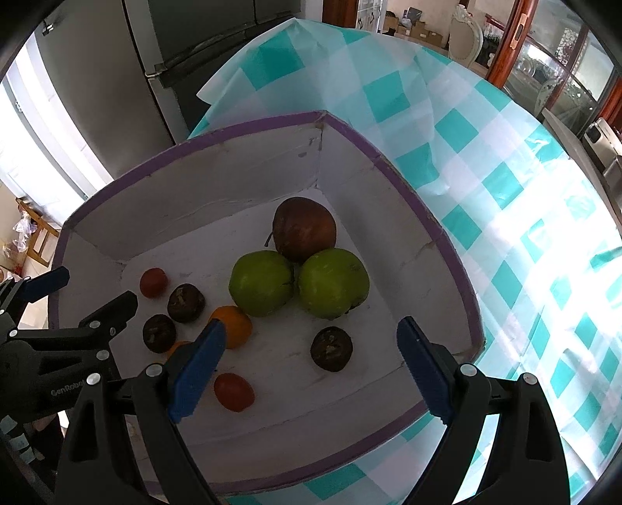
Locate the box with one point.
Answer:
[443,249]

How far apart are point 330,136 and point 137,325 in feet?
0.91

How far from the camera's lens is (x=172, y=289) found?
220mm

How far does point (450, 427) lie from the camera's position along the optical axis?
45 mm

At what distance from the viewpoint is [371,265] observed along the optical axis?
0.776 ft

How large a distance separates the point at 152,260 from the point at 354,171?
0.24 metres

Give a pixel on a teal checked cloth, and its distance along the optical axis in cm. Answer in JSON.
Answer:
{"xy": [486, 163], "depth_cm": 27.2}

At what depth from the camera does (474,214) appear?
0.965 ft

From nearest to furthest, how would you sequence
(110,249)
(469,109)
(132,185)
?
1. (132,185)
2. (110,249)
3. (469,109)

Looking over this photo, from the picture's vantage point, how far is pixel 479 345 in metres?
0.12

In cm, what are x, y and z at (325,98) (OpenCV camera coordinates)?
(1.4, -15.7, 19.6)

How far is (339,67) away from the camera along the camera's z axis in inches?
6.93

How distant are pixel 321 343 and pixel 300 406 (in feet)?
0.23

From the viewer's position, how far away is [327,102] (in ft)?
0.65

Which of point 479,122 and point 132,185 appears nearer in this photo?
point 132,185

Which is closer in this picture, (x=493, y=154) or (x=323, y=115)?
(x=323, y=115)

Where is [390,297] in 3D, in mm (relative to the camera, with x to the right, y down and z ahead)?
(76, 38, 220)

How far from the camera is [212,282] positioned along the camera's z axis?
229 mm

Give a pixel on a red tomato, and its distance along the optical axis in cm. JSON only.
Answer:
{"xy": [233, 391], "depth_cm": 16.6}

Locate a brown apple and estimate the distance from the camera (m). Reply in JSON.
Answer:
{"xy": [303, 228], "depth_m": 0.201}

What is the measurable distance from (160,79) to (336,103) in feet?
1.15
